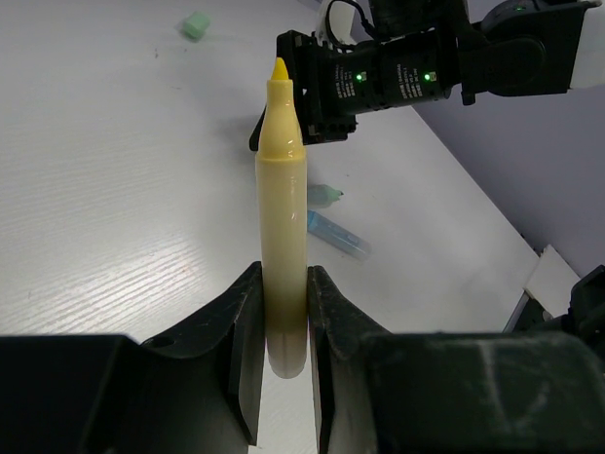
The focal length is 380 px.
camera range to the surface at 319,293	10.7 centimetres
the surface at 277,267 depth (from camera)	11.5 centimetres
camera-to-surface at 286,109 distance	10.5 centimetres
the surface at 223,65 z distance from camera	48.8 centimetres
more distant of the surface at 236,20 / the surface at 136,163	the surface at 236,20
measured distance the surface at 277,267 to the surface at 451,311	40.2 centimetres
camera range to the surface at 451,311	45.8 centimetres
